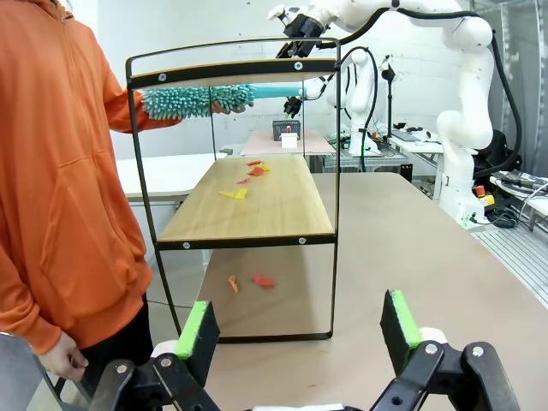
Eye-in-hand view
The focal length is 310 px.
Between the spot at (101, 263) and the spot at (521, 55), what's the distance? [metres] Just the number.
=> 3.503
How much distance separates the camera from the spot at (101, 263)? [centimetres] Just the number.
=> 42.7
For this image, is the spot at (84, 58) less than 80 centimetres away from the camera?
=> Yes
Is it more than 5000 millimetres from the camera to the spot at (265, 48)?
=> No
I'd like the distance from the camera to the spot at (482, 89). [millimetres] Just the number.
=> 741
